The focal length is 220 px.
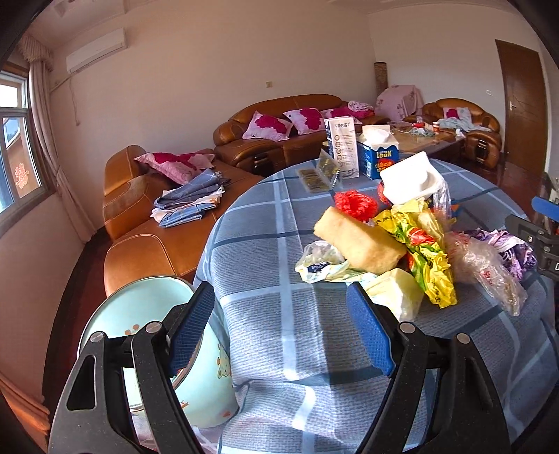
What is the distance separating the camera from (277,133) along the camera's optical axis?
206.1 centimetres

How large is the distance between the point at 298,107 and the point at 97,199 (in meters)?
2.743

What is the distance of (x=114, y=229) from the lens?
3.120ft

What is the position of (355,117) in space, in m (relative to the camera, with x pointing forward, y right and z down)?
(2.470, 1.005, -1.489)

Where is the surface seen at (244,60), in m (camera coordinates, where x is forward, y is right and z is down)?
(2.143, -0.467, -2.203)

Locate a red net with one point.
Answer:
[356,204]

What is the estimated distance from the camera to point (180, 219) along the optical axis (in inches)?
34.72

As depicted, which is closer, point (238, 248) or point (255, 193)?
point (238, 248)

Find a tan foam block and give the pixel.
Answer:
(360, 244)

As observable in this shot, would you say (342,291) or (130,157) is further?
(130,157)

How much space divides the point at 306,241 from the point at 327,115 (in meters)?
2.613

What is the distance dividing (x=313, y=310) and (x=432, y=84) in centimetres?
424.3

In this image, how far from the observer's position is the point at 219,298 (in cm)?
22.3

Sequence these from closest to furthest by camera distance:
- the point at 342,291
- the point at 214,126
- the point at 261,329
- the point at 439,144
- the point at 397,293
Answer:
the point at 397,293
the point at 261,329
the point at 342,291
the point at 439,144
the point at 214,126

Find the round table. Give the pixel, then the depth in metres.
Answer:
(262,244), 0.285 metres

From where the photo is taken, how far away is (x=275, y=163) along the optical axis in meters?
1.927

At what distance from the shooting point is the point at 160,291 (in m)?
0.293

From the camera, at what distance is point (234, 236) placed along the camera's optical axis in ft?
1.009

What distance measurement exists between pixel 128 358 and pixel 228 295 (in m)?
0.164

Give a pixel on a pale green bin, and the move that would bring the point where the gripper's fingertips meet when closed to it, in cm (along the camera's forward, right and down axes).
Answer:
(140, 314), offset (16.2, -24.0, 11.2)

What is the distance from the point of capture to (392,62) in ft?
9.203

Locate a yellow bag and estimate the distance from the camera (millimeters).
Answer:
[430,265], 143 millimeters
